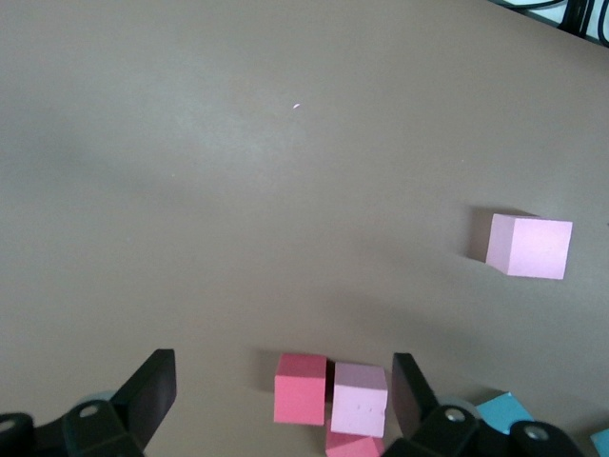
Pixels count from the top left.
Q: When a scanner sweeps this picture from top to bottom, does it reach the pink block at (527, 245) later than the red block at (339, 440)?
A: no
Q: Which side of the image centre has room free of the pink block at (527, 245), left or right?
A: left
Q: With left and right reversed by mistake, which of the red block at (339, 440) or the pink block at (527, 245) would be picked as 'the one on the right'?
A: the red block
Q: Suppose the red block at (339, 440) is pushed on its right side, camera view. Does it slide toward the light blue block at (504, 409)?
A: no
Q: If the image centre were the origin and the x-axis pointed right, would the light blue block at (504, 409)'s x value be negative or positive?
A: positive
